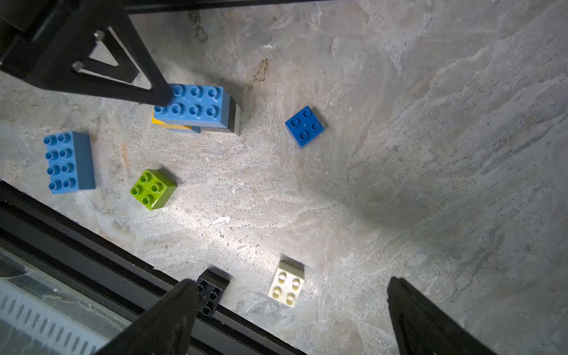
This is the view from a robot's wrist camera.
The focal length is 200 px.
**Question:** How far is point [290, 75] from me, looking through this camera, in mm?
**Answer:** The camera is 242 mm from point [290, 75].

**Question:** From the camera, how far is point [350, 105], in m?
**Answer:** I'd estimate 0.242 m.

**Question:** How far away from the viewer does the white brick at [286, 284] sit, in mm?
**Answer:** Close to 221 mm.

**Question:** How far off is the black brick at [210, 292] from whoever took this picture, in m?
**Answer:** The black brick at [210, 292] sits about 0.217 m away.

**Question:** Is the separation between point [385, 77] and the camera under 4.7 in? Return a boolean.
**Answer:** False

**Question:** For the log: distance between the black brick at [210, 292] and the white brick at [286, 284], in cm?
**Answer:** The distance is about 8.3 cm.

